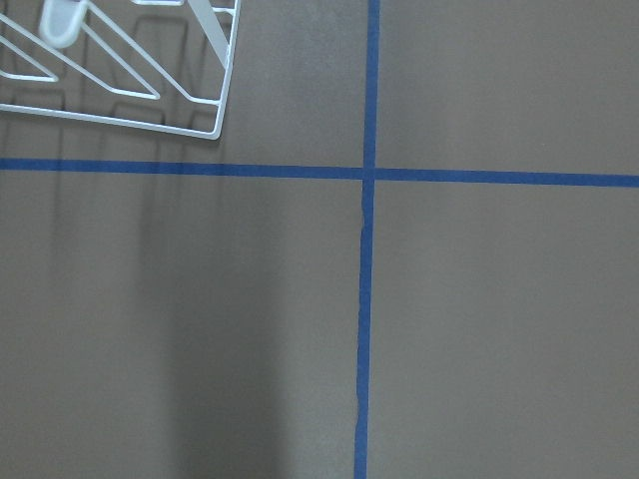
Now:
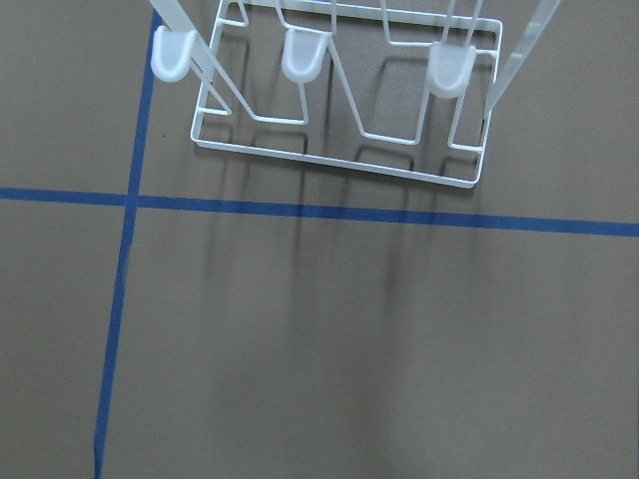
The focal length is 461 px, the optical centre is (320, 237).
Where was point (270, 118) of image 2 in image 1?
[28, 76]
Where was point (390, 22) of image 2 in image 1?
out of view
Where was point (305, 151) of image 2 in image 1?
[62, 108]
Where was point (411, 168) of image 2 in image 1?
[163, 121]
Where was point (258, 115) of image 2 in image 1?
[16, 73]
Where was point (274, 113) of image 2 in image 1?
[32, 71]
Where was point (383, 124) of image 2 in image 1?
[136, 80]
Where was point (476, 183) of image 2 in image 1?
[218, 134]
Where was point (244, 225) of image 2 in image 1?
[6, 180]
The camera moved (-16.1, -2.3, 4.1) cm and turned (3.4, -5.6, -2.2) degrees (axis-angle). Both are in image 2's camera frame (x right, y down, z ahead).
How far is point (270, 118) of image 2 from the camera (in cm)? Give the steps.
Same point in image 1: (28, 76)
Lens distortion: small
Without the rotation = (28, 76) rotated by (-3.4, 5.6, 2.2) degrees = (98, 104)
Shift in x = 98 - 270 = -172 px
Pixels from centre = 98 - 320 = -222 px
Depth = (focal length * move right - pixels from centre * move ahead) / shift = (461 * (-16.1) - (-222) * 4.1) / (-172) = (-7422.1 - (-910.2)) / (-172) = -6511.9 / (-172) = 37.9 cm
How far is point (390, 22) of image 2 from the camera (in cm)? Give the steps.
Same point in image 1: out of view, so can't triangulate
Depth: about 37.7 cm
